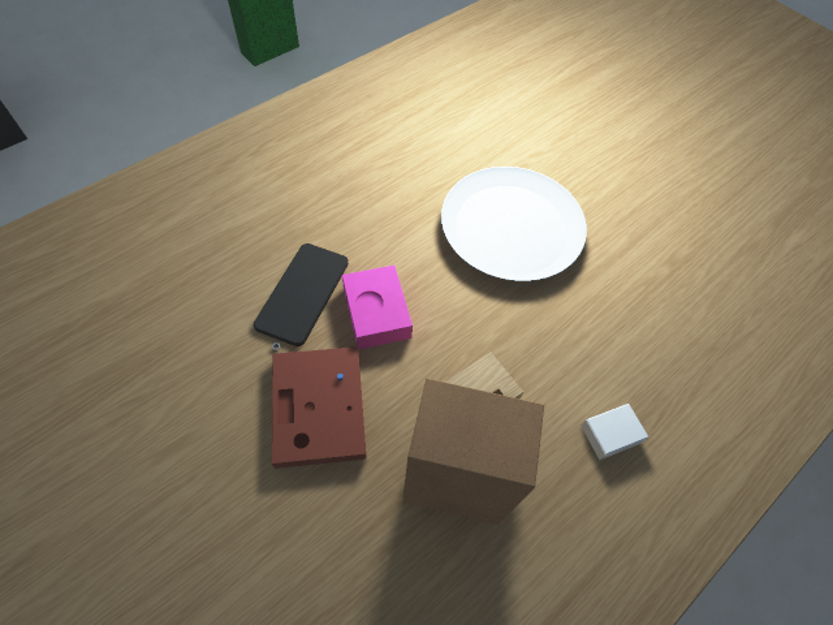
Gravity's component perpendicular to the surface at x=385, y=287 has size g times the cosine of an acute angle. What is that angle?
Roughly 1°.

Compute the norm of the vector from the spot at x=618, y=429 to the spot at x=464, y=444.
Roughly 11 inches.

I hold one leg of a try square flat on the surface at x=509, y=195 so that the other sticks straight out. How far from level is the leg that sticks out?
Roughly 90°.

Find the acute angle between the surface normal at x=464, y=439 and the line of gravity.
Roughly 0°.

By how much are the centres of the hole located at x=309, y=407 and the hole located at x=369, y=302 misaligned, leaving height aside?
Roughly 6 inches.

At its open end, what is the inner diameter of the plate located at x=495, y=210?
Roughly 8 inches.

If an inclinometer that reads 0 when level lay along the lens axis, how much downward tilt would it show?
Roughly 60°.

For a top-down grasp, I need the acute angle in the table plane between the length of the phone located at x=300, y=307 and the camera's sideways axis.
Roughly 69°.

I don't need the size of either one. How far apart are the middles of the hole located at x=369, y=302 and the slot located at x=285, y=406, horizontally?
Roughly 6 inches.

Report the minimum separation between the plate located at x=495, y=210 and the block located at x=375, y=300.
Roughly 3 inches.

